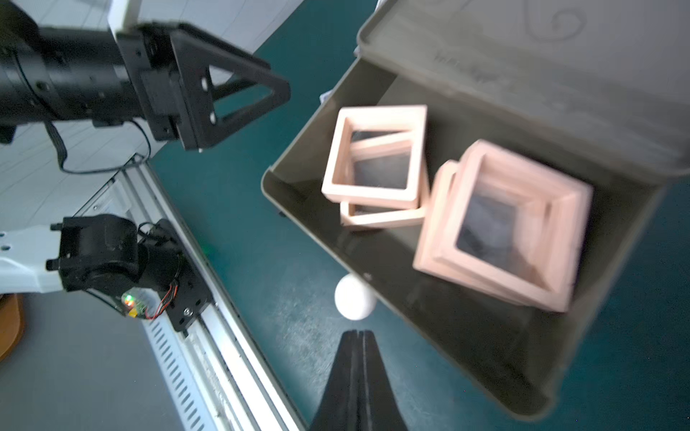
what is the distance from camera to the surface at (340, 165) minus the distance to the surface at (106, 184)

-37.9 centimetres

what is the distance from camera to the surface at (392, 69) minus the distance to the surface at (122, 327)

-24.2 centimetres

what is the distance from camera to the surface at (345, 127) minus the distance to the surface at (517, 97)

4.7 centimetres

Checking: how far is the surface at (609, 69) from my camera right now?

13.6 centimetres

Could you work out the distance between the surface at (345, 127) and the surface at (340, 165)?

2.8 centimetres

